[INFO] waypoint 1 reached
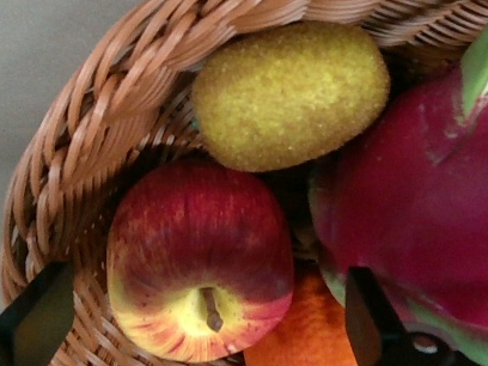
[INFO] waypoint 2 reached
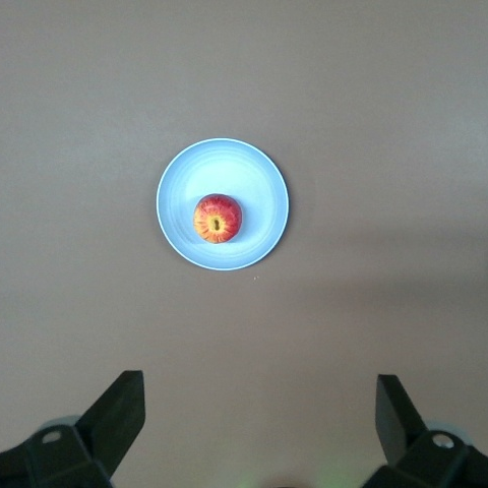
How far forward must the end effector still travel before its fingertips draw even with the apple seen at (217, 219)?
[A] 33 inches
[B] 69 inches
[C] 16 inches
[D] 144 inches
C
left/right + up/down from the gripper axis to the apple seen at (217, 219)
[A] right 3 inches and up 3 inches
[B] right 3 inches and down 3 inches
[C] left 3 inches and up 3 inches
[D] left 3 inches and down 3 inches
C
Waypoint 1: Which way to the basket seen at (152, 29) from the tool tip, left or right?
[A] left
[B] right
A
